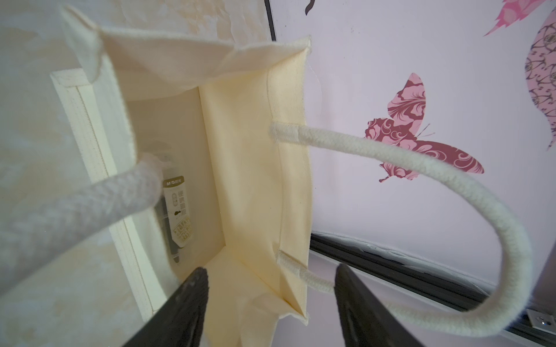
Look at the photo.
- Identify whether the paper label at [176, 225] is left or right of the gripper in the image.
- Left.
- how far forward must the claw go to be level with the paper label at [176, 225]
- ~10.4 cm.
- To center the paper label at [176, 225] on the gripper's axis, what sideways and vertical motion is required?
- Left by 10.7 cm, down by 6.4 cm.
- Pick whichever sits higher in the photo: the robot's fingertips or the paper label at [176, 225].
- The paper label at [176, 225].
